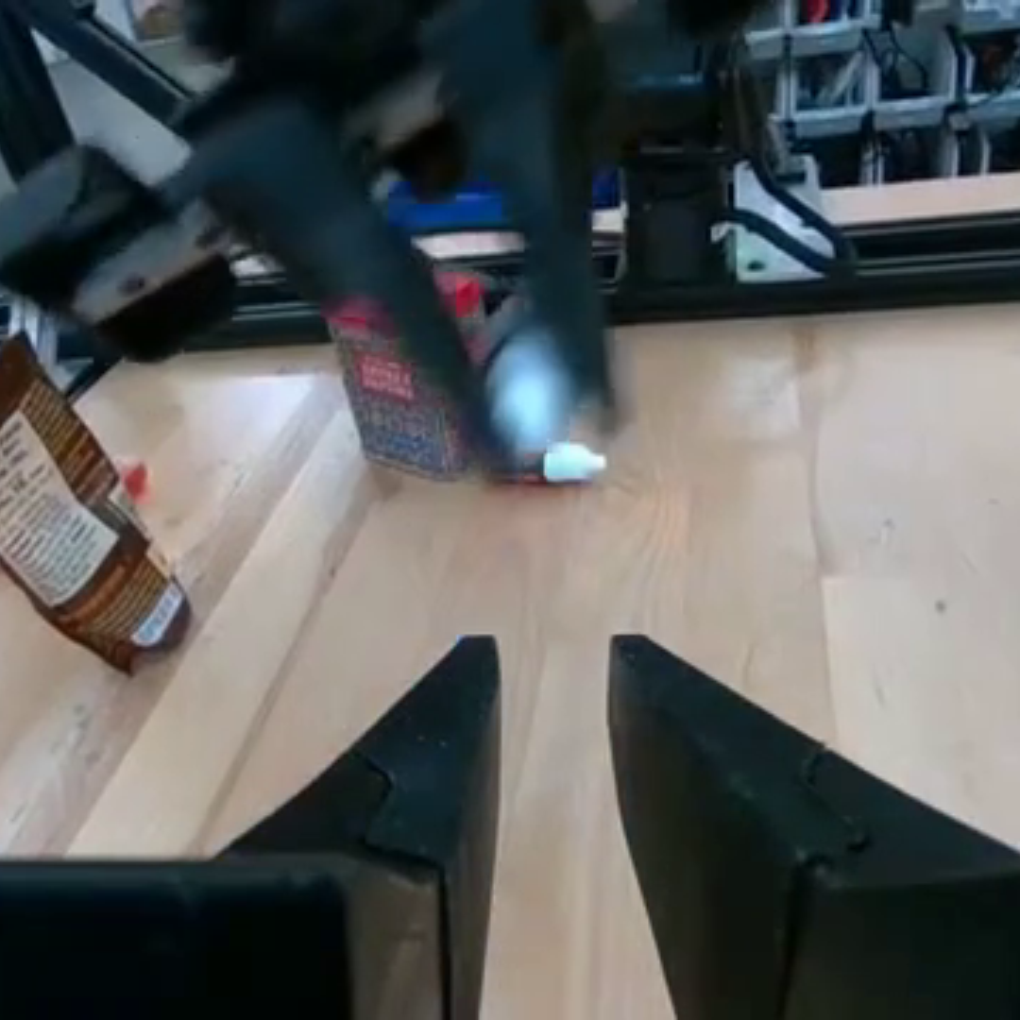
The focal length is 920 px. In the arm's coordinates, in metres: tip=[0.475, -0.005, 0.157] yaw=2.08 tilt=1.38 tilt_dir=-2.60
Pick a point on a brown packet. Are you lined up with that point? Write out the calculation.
Brown packet: pixel (38, 483)
Spot straight below the gripper: below the picture
Offset right in the picture ~ -0.172 m
Offset up in the picture ~ 0.198 m
Picture right, in the arm's axes = (cos(yaw), sin(yaw)) = (cos(2.08), sin(2.08)) = (-0.487, 0.873)
Picture up, in the arm's axes = (-sin(yaw), cos(yaw)) = (-0.873, -0.487)
Move = offset right * picture right + offset up * picture up = -0.172 * (-0.487, 0.873) + 0.198 * (-0.873, -0.487) = (-0.089, -0.247) m
Target = tip + move = (0.475, -0.005) + (-0.089, -0.247) = (0.386, -0.252) m
Distance to move = sqrt((-0.089)**2 + (-0.247)**2) = 0.263 m
Lined up (within 0.02 m)? 0.263 >= 0.02, so no
